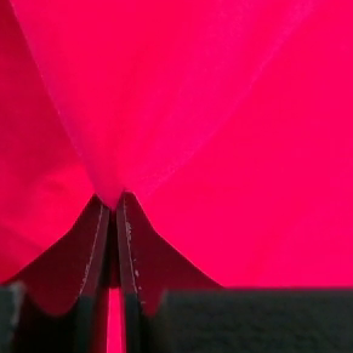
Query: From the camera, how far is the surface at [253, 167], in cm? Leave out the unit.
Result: 24.9
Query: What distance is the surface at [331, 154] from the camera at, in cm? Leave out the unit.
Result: 25.9
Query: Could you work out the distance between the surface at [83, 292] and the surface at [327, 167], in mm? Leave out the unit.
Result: 210
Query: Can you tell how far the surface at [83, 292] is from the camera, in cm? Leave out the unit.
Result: 7.4
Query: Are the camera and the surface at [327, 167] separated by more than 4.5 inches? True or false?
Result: true
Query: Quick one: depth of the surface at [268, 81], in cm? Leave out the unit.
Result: 24.2
